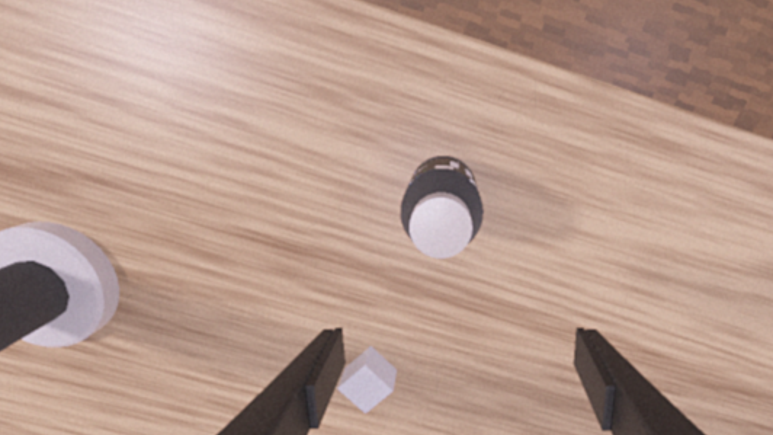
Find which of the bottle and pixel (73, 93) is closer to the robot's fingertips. bottle
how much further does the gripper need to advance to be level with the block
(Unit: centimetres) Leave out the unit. 18.0
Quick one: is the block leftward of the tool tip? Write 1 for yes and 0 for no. 1
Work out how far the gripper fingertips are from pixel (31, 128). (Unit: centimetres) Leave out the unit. 35.3
